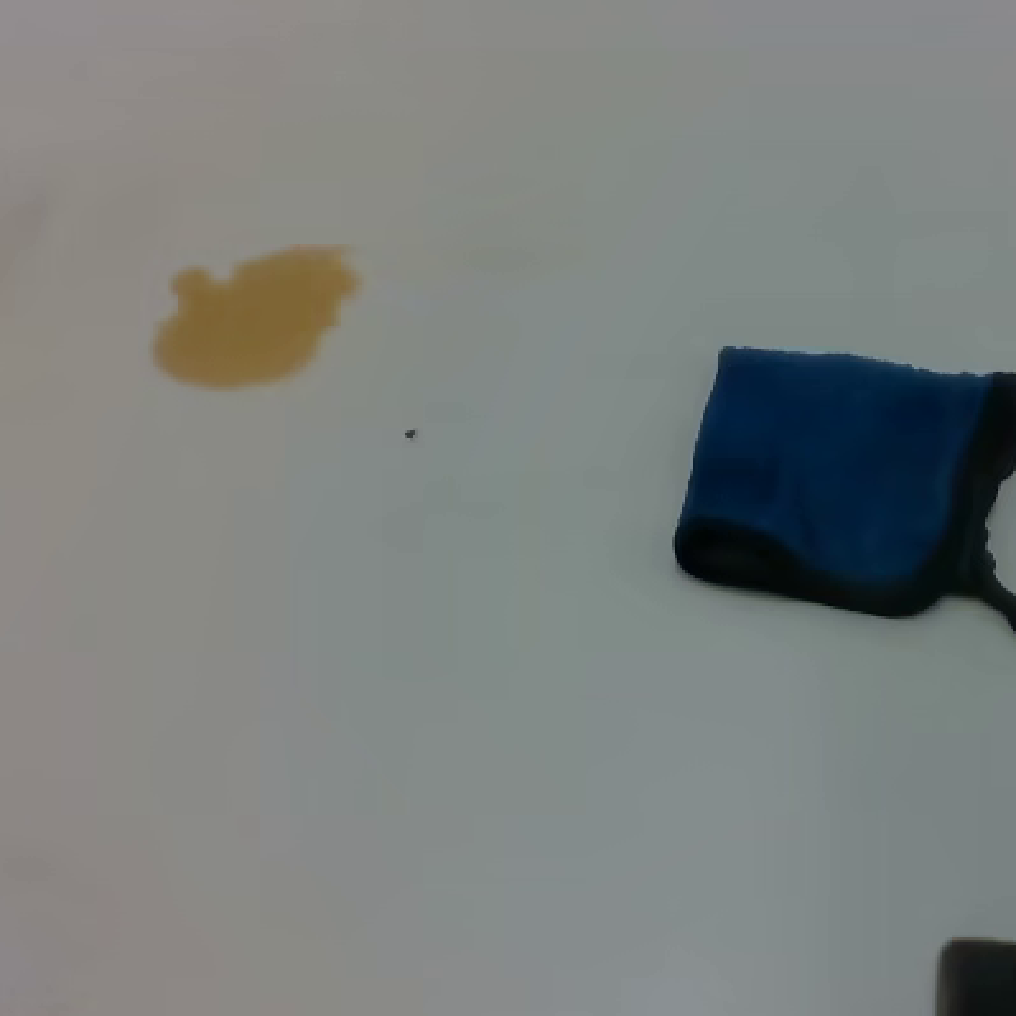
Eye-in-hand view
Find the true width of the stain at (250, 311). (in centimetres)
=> 7.8 cm
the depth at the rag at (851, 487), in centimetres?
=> 55.7 cm
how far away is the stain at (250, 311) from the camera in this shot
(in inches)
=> 24.3 in
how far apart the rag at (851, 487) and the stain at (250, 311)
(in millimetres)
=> 253 mm
